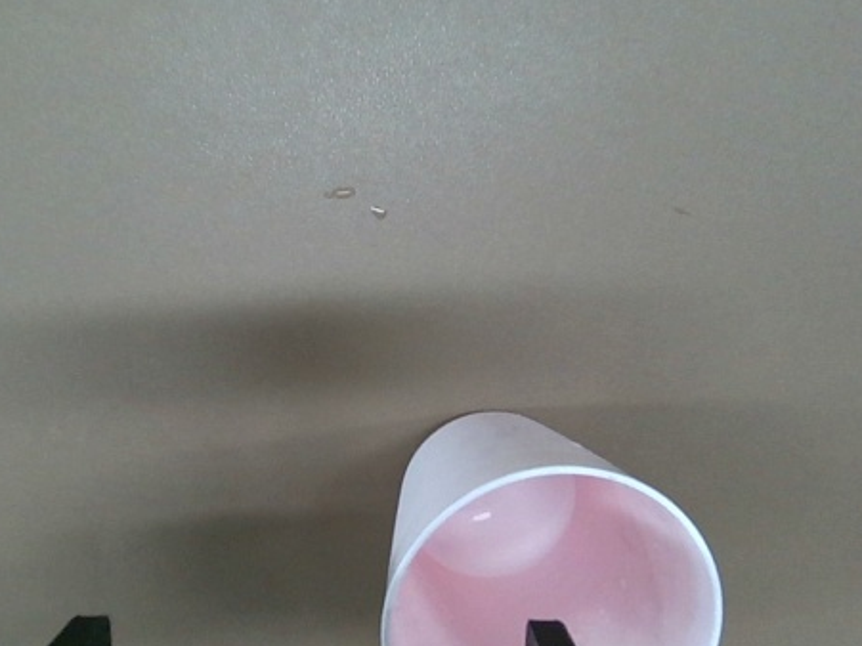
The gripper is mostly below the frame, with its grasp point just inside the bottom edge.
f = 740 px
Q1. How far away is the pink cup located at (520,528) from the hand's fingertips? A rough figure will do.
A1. About 0.10 meters.

